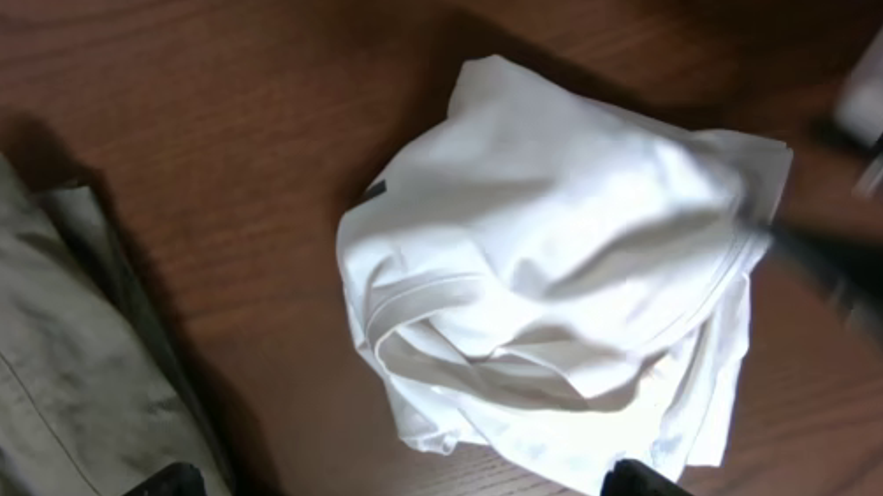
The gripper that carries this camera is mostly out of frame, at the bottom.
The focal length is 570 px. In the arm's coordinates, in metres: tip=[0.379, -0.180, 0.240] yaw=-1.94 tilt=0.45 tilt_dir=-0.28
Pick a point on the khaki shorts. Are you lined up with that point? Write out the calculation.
Khaki shorts: at (16, 414)
Spot straight below the gripper: (419, 352)
Error right in the image ~ -0.195 m
Error up in the image ~ -0.029 m
Image right, in the arm's axes = (cos(yaw), sin(yaw)) = (cos(-1.94), sin(-1.94)) = (-0.361, -0.933)
Image up, in the arm's axes = (-sin(yaw), cos(yaw)) = (0.933, -0.361)
Move = error right * image right + error up * image up = -0.195 * (-0.361, -0.933) + (-0.029) * (0.933, -0.361) = (0.043, 0.192) m
New position = tip + move = (0.379, -0.180) + (0.043, 0.192) = (0.422, 0.012) m
Length of the move = sqrt(0.043**2 + 0.192**2) = 0.197 m
Lined up (within 0.02 m)? 0.197 >= 0.02, so no
